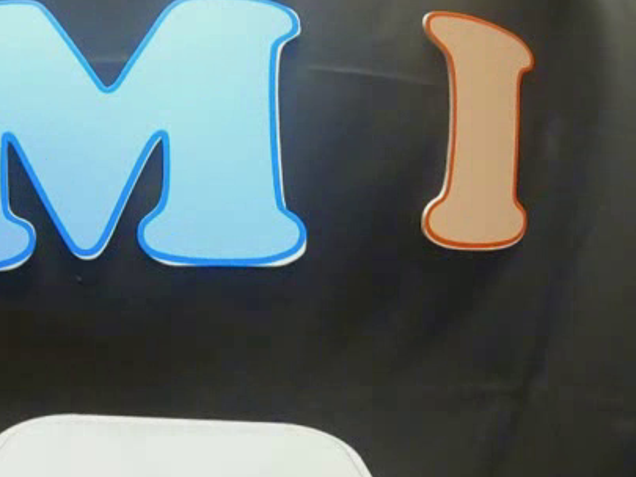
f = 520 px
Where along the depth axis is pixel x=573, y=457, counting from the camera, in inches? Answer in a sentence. The depth of pixel x=573, y=457 is 21.9 in.
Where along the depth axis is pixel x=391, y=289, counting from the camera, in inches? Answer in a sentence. The depth of pixel x=391, y=289 is 19.4 in.
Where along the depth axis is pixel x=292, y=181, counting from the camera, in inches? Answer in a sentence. The depth of pixel x=292, y=181 is 17.3 in.
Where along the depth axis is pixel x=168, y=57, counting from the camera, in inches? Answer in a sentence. The depth of pixel x=168, y=57 is 15.6 in.
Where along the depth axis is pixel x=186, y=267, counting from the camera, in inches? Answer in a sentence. The depth of pixel x=186, y=267 is 16.4 in.
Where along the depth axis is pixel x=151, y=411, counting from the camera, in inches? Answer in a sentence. The depth of pixel x=151, y=411 is 16.8 in.
